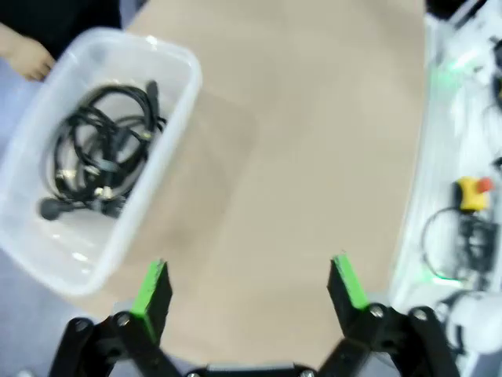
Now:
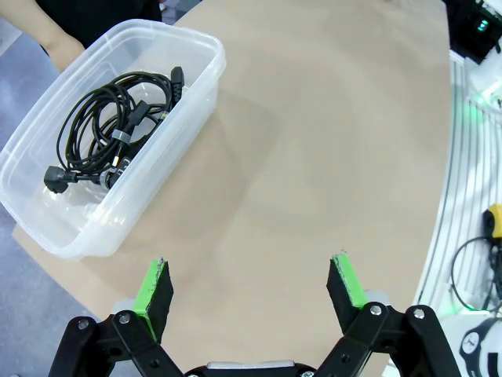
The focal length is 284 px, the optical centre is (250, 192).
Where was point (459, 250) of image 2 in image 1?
[429, 220]
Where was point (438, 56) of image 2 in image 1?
[413, 34]
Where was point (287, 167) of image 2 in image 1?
[268, 169]
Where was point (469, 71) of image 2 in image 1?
[444, 37]
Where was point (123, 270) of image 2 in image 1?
[130, 283]
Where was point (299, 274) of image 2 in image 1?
[286, 268]
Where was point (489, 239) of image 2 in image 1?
[457, 209]
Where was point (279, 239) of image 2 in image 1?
[266, 239]
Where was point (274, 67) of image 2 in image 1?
[248, 60]
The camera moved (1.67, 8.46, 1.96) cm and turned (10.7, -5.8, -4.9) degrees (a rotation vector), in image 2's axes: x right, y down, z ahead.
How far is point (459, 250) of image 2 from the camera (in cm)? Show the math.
Same point in image 1: (429, 220)
Lens distortion: too large to triangulate
Depth ≈ 50.0 cm
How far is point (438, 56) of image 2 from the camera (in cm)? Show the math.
Same point in image 1: (413, 34)
Lens distortion: too large to triangulate
Depth ≈ 51.7 cm
